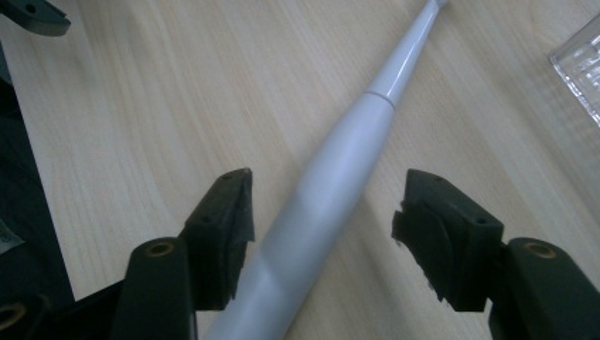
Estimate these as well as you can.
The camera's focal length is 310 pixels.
Pick the farther one: the point at (120, 225) or the white electric toothbrush at pixel (333, 176). Use a full sentence.
=> Ranking the point at (120, 225) and the white electric toothbrush at pixel (333, 176) by depth, the farther comes out as the point at (120, 225).
I'd like the distance from the camera to the point at (179, 105). Use a full sentence.
=> The z-distance from the camera to the point at (179, 105) is 14.9 cm.
Could you check if the point at (222, 250) is closer to the camera than 5 cm? Yes or no?
=> No.
Pick the farther one: the point at (597, 115) or the point at (55, 41). Use a full sentence.
=> Between the point at (597, 115) and the point at (55, 41), the more distant from the lens is the point at (55, 41).
How far back from the lens is the point at (552, 145)? Use a full sentence.
=> Seen from the camera, the point at (552, 145) lies at a depth of 13.7 cm.
What's the 3D distance the point at (179, 105) to the white electric toothbrush at pixel (333, 176)? Use a full sentence.
=> The real-world distance between the point at (179, 105) and the white electric toothbrush at pixel (333, 176) is approximately 8.5 cm.
10 cm — is the point at (483, 95) closer than that to the camera? Yes or no?
=> No.
